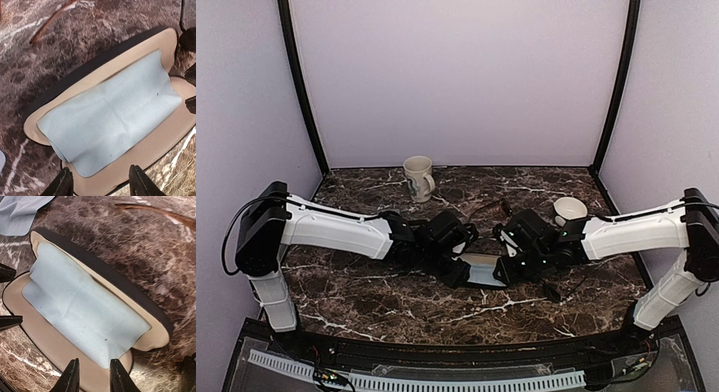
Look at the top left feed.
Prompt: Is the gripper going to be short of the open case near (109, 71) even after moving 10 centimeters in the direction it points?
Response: No

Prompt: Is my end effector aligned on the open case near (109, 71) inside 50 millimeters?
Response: No

